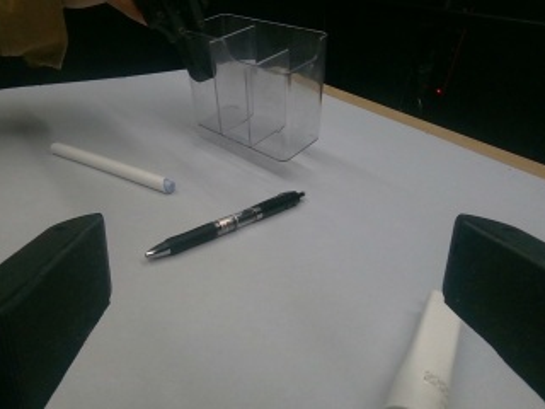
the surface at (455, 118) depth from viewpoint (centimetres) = 198.8
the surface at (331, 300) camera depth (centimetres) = 23.8
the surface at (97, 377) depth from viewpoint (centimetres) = 17.5
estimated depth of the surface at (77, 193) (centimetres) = 30.4
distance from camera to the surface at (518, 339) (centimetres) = 7.8
